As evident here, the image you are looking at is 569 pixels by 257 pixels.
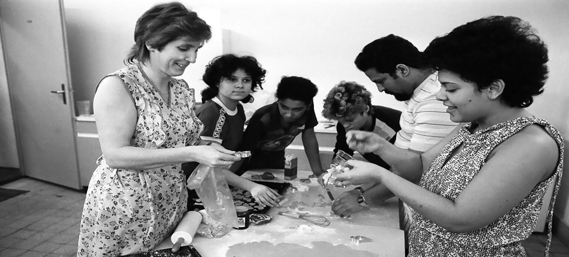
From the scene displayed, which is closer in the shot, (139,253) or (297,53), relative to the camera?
(139,253)

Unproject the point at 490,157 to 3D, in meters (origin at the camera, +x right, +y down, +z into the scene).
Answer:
(0.51, 0.07, 0.90)

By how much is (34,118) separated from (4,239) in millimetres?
1494

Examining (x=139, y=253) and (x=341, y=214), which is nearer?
(x=139, y=253)

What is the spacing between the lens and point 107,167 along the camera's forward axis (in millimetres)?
1193

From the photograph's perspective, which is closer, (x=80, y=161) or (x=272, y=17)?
(x=272, y=17)

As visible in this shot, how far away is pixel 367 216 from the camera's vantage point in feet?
4.94

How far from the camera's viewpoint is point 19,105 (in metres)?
3.83

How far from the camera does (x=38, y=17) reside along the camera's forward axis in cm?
339

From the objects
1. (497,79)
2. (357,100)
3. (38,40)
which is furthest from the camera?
(38,40)

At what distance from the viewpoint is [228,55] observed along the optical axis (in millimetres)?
2084

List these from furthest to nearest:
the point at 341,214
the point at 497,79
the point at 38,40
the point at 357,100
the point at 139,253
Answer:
the point at 38,40
the point at 357,100
the point at 341,214
the point at 139,253
the point at 497,79

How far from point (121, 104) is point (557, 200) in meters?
3.16

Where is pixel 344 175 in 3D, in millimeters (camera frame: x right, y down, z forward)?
(177, 140, 1085)

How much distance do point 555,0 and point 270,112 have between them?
2.13 m

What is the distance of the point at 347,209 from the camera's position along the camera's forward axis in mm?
1503

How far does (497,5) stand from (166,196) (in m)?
2.67

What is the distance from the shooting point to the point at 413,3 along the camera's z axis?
270 centimetres

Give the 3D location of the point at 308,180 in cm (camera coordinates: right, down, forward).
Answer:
(13, 28, 197)

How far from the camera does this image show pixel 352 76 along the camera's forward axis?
291cm

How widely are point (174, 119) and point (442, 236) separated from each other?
0.90m

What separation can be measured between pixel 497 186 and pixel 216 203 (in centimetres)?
91

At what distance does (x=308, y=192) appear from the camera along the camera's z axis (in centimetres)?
179
